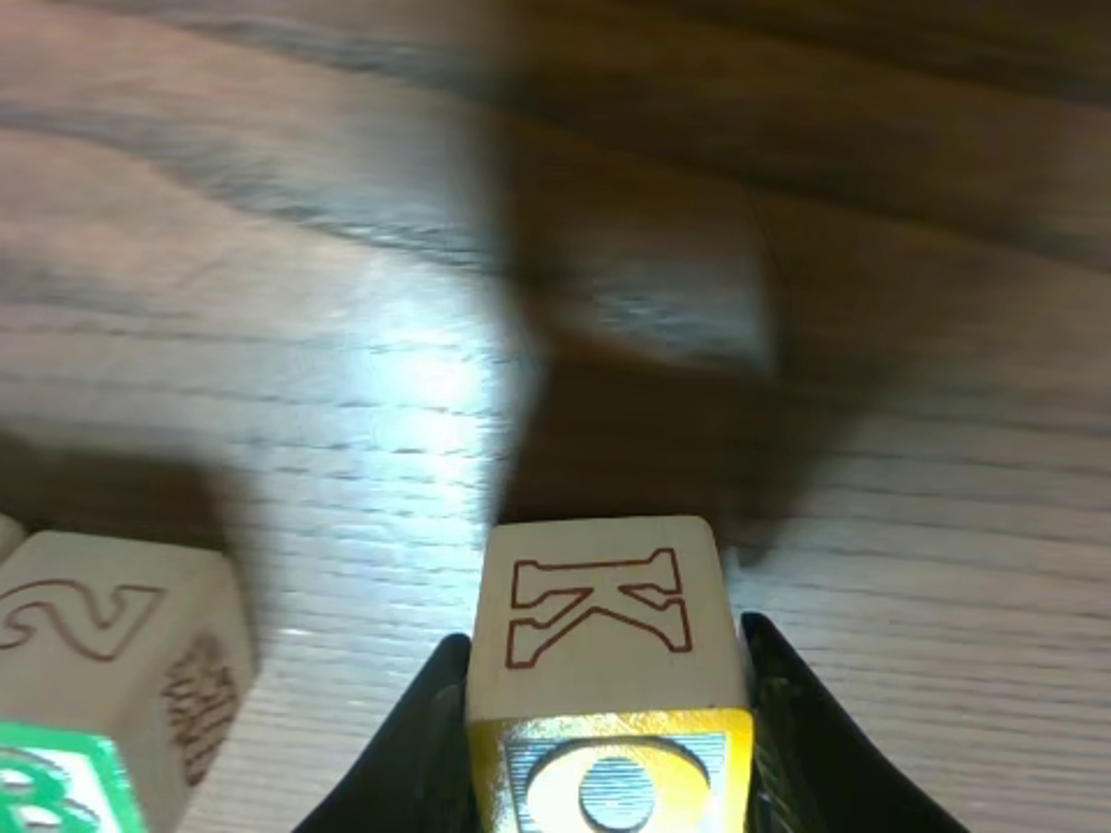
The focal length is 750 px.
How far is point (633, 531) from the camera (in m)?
0.098
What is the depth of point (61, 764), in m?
0.087
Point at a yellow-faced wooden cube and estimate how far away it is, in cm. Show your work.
Pixel: (605, 704)
Edge pixels: (468, 674), (741, 674)
Size in pixels = 741 - 468 = 273 px
Real size ≈ 2.9 cm
Distance from the camera = focal length * real size / size in pixels = 750 * 2.9 / 273 = 8.0 cm
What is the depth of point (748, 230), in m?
0.080
